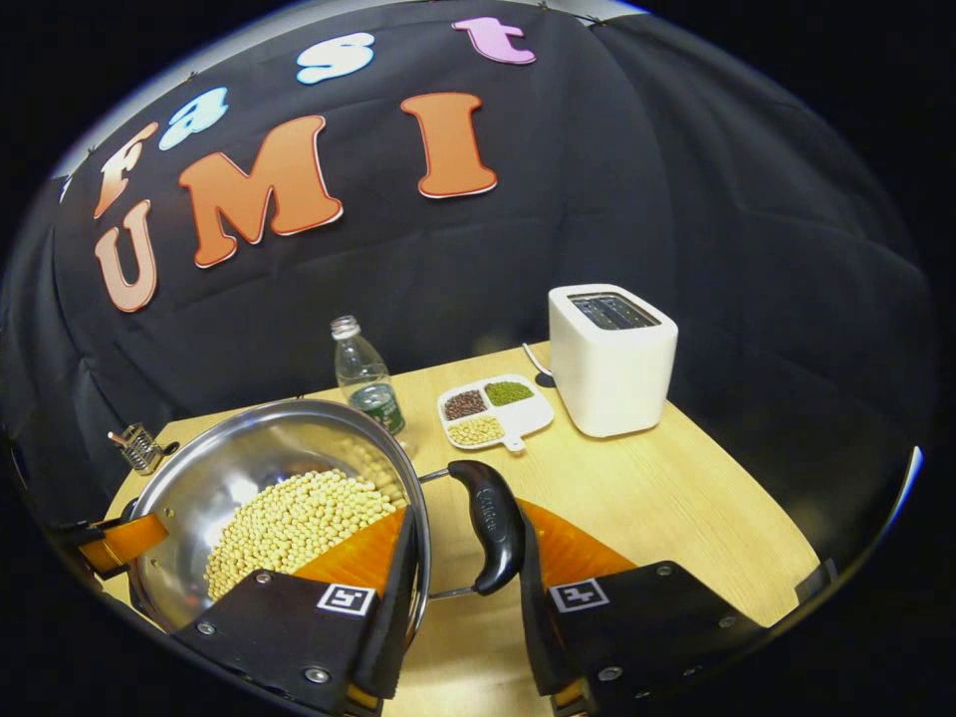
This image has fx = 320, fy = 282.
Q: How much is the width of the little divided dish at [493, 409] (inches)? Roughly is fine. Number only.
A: 6
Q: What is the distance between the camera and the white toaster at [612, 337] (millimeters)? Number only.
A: 312
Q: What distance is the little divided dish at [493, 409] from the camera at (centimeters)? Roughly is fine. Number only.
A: 46
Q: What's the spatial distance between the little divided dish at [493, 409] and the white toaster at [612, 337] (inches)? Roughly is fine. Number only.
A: 9
